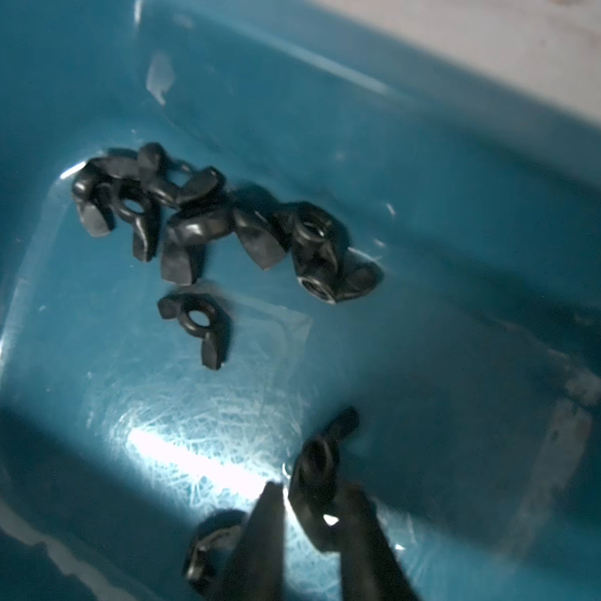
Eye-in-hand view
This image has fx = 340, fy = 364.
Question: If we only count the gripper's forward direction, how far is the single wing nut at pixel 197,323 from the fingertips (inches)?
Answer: The single wing nut at pixel 197,323: 1.2 inches.

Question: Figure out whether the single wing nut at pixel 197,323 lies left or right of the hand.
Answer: Left, no doubt.

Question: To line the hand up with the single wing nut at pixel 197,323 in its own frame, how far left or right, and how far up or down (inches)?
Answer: Shift 1.4 inches to the left and 1.4 inches up.

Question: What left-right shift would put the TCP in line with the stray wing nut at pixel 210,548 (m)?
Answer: Looks like 0.034 meters to the left.

